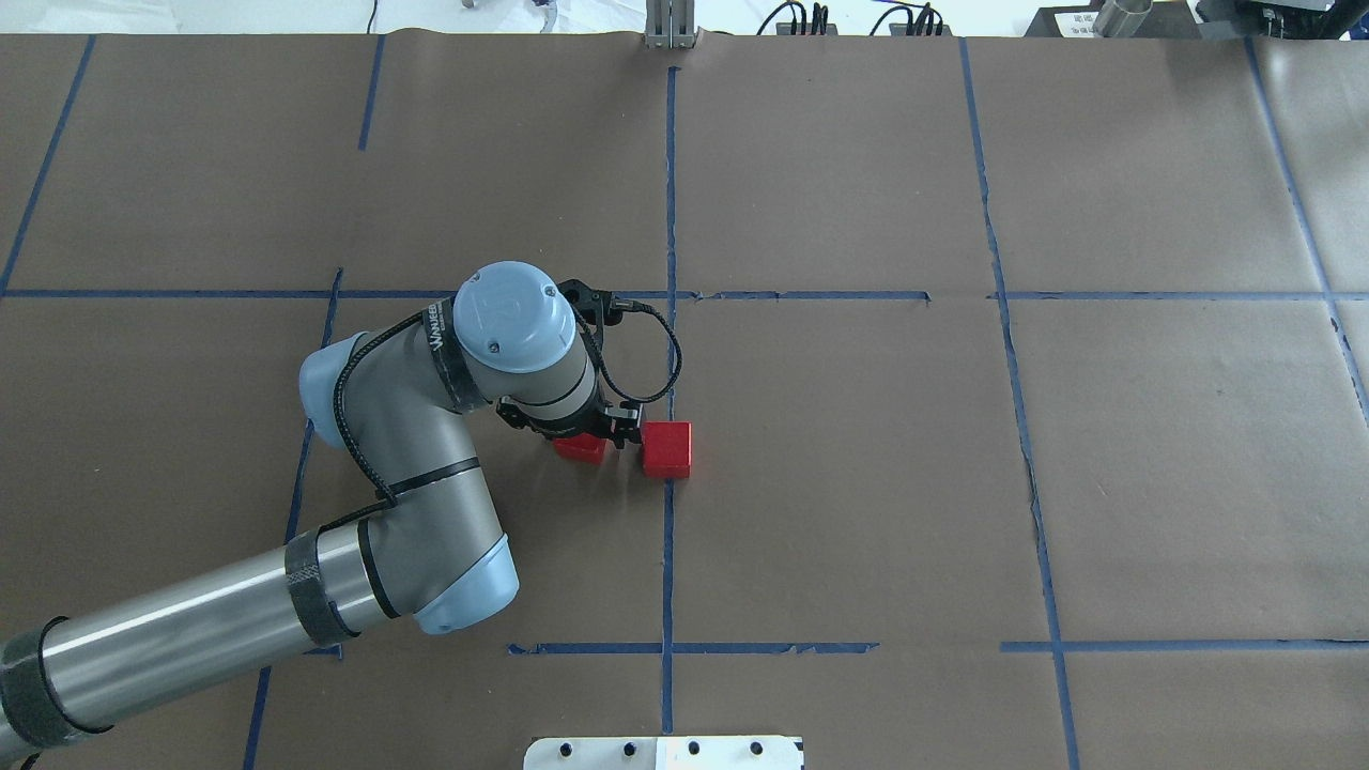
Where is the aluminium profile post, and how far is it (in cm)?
(670, 25), 99.2 cm
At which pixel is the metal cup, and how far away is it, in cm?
(1117, 18), 107.5 cm
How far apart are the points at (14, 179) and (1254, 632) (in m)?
1.526
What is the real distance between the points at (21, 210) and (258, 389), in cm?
41.4
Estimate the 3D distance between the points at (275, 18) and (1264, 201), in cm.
144.6
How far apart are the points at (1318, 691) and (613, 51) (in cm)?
109.6
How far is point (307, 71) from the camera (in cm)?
101.7
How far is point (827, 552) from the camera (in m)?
0.791
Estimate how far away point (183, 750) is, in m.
0.715
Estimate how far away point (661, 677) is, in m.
0.747
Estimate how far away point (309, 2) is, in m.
1.200
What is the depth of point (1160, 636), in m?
0.765
